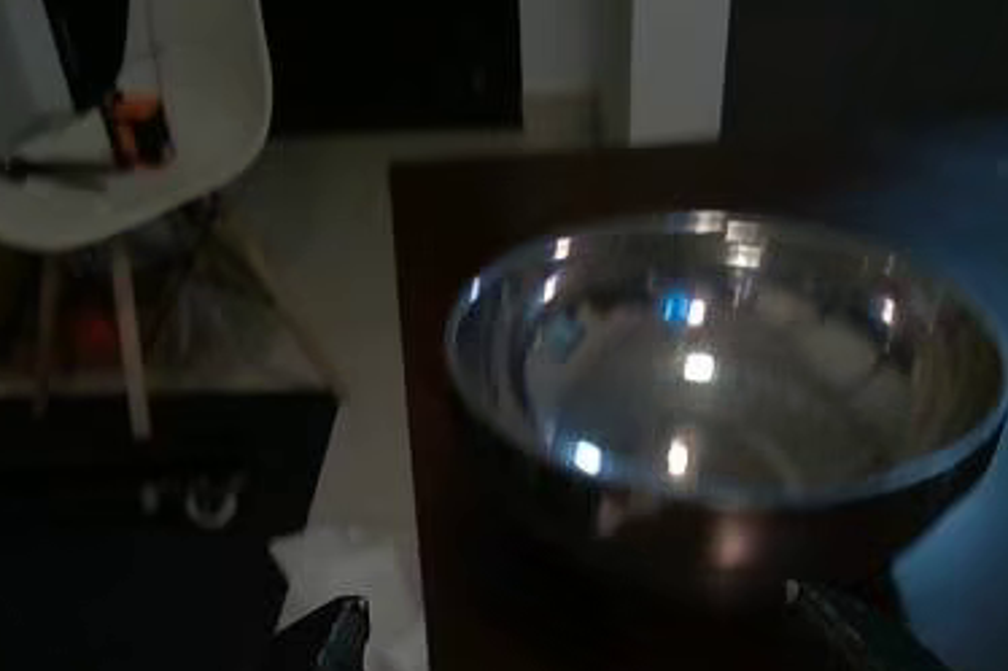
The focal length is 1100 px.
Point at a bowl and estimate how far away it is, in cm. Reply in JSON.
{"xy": [729, 405], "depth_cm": 36.5}
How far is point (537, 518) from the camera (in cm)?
30.1
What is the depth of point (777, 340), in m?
0.37
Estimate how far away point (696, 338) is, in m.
0.38
